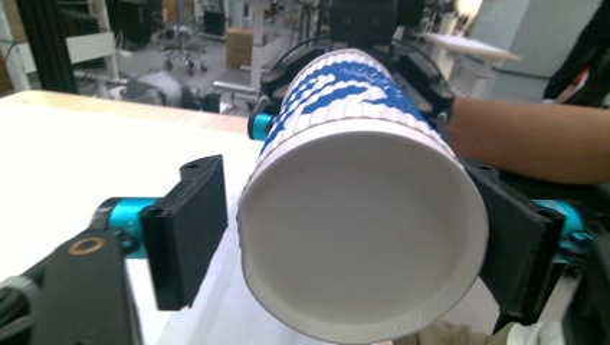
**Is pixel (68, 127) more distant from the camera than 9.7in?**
Yes

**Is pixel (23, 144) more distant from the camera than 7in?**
Yes

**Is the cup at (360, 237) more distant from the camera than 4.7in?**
No

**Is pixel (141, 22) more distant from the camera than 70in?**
Yes

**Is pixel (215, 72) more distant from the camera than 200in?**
No

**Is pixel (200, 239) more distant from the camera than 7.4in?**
No

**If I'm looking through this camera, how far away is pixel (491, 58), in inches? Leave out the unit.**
103.9

